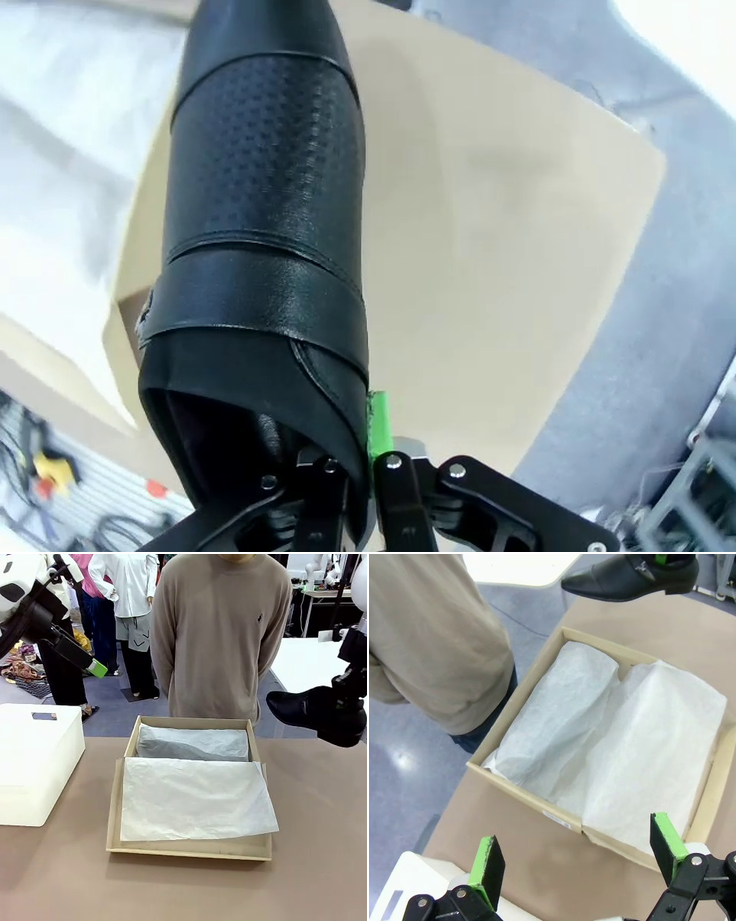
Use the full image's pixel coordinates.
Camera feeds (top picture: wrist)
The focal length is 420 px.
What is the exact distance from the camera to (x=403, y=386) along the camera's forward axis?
15.88 inches

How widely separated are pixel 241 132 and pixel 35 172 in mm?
260

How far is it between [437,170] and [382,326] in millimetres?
149

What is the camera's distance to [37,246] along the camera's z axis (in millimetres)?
253

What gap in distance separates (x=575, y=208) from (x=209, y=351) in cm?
35.4

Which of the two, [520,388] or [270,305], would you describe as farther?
[520,388]

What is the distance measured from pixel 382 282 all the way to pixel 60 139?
0.976ft

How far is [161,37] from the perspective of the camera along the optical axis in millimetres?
241

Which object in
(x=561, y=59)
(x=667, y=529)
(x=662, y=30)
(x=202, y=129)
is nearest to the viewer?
(x=202, y=129)

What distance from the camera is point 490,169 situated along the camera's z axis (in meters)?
0.342

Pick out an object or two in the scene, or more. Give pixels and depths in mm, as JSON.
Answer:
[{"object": "shoe", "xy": [260, 173], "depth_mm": 106}]

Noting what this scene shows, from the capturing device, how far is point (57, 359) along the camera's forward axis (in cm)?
40.8

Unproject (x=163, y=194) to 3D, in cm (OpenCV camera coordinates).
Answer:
(-15.1, -6.8, 28.3)

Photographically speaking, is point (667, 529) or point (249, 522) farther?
point (667, 529)

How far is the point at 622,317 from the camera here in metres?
1.269

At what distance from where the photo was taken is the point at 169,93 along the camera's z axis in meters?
0.241

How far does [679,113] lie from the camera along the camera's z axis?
1.066 meters

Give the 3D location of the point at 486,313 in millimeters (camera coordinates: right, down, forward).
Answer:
(113, 27, 378)
